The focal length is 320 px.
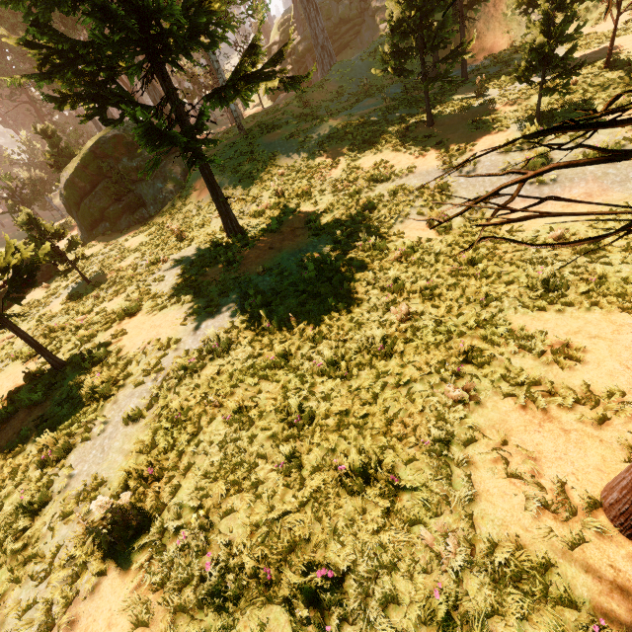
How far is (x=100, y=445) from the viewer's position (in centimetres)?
610

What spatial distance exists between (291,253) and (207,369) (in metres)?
5.43

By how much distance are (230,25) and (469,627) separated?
52.2ft

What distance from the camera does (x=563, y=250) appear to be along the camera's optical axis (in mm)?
7676

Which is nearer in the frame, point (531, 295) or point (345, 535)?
point (345, 535)

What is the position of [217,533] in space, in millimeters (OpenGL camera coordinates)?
(-1311, -2904, -4215)

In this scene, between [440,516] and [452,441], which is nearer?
[440,516]

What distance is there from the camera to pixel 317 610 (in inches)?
134

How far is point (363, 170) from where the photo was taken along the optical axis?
13.9 m

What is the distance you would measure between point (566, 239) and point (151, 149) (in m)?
10.8

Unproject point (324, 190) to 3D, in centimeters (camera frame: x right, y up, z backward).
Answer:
(37, 559, -1404)

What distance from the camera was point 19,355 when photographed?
10398 mm

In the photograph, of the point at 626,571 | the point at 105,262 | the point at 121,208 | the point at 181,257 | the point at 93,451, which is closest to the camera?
the point at 626,571

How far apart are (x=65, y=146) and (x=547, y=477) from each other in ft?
91.6

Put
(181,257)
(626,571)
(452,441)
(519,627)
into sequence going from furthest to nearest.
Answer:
(181,257)
(452,441)
(626,571)
(519,627)

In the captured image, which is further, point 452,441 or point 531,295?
point 531,295

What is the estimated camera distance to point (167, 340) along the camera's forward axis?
8328 mm

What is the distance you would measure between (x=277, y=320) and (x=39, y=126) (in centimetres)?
2300

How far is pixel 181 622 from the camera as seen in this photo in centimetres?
359

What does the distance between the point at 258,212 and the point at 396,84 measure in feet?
55.7

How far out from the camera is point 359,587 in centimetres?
345

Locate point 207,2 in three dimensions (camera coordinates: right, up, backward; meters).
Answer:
(-3.50, 10.15, -10.23)

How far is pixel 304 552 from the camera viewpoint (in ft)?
12.9
